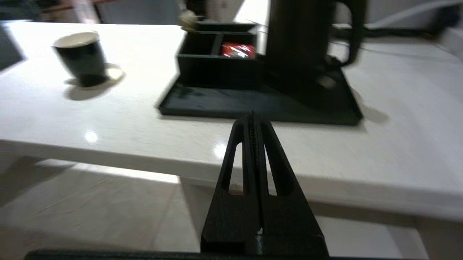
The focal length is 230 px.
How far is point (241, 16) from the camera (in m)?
0.787
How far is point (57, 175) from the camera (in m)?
1.327
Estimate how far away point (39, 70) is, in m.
0.550
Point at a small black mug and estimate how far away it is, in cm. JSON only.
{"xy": [77, 47], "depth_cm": 44.4}
